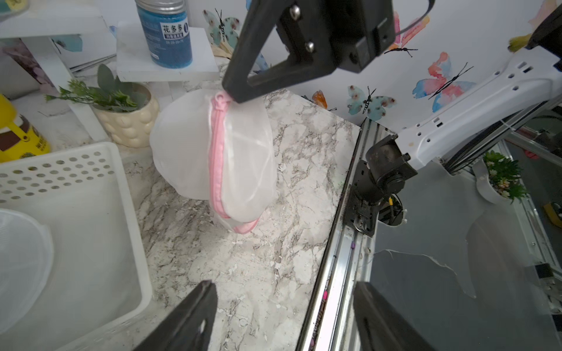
### If you covered the half of the photo that doesn't show the blue jar, which half would stay visible, right or left?
left

### Suppose a robot must pull the blue jar, not push it, so it ends up further off-centre in the image. Which side of the blue jar should the gripper hold, left or right?
left

### To spot the cream plant pot @ (127, 126) near the beginning of an edge-to-edge sweep of the photo, should the sweep begin at the right or left edge?
left

